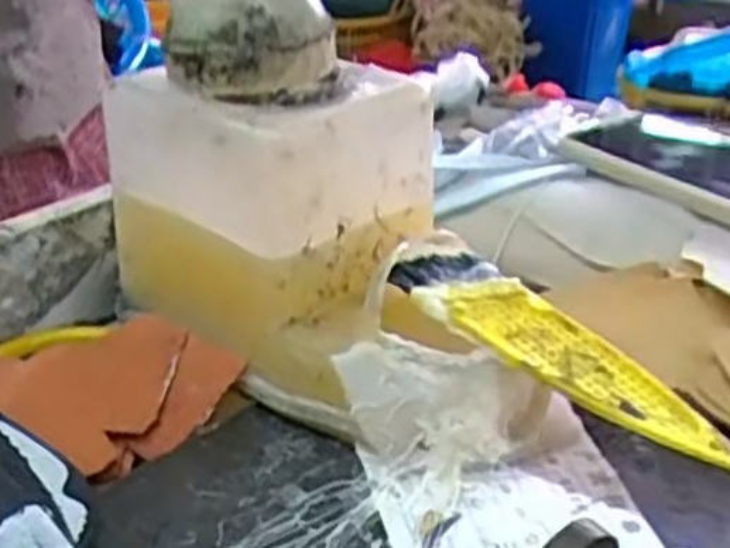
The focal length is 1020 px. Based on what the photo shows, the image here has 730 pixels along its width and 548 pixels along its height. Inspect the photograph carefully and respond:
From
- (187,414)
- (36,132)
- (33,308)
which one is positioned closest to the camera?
(187,414)

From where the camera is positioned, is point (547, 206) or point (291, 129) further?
point (547, 206)

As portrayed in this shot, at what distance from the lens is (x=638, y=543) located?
14.20 inches

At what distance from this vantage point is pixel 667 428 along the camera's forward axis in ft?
1.16

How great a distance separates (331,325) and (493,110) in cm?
43.7

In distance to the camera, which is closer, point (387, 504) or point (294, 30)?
point (387, 504)

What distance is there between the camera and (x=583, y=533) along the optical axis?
316mm

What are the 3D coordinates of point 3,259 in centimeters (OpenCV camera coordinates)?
(-17.8, -0.7, 50.1)

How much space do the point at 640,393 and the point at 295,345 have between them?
134 mm

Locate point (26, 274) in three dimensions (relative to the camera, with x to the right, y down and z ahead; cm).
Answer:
(-17.2, 0.0, 51.7)

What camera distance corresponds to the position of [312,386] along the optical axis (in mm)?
413

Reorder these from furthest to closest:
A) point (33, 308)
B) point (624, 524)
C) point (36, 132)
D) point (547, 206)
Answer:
point (36, 132) → point (547, 206) → point (33, 308) → point (624, 524)

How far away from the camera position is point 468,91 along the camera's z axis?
2.780ft

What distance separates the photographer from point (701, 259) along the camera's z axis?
499 mm

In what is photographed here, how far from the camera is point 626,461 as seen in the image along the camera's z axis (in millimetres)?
395

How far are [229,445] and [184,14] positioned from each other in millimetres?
179

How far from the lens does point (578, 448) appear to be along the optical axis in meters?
0.41

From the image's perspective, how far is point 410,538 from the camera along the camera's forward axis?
352 millimetres

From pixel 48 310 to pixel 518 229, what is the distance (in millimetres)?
258

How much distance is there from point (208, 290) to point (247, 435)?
0.222ft

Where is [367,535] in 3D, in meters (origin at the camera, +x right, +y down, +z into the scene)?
(0.001, 0.091, 0.357)

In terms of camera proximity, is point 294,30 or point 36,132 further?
point 36,132

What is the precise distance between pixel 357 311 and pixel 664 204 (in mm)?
245
